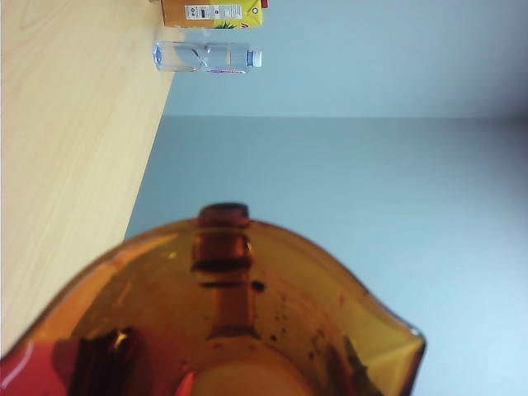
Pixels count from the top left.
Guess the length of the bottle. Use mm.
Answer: 235
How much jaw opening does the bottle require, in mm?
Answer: 60
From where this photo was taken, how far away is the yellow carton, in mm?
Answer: 849
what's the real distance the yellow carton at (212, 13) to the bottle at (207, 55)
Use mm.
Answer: 112
